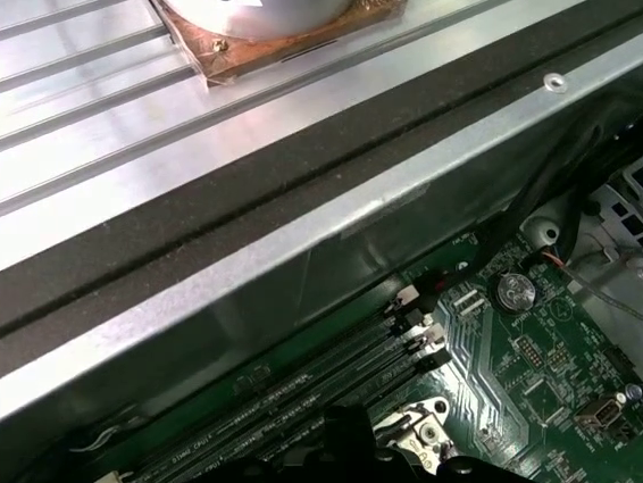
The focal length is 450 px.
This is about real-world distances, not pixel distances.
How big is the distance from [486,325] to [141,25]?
0.286m

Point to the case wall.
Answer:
(305, 258)

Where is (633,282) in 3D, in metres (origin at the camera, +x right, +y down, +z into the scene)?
(0.180, 0.024, 0.254)

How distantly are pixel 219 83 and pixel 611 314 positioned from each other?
264 millimetres

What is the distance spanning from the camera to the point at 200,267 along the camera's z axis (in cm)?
6.7

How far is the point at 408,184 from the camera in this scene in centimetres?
7.6

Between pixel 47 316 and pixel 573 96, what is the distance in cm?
10.0

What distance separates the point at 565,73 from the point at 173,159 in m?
0.224

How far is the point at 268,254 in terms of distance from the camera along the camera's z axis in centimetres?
6.9

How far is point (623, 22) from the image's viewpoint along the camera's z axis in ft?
0.315

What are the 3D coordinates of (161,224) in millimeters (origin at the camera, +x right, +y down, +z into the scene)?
(-24, -3, 67)

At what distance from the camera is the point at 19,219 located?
0.242m

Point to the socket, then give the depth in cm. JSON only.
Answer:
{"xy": [419, 432], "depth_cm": 19.6}

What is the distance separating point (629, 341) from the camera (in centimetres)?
23.1

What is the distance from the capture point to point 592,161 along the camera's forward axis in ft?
0.920

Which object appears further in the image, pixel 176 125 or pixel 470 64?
pixel 176 125

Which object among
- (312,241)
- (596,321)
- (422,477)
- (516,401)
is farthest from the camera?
(596,321)

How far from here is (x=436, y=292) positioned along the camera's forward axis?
207 millimetres

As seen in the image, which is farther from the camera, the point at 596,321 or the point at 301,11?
the point at 301,11
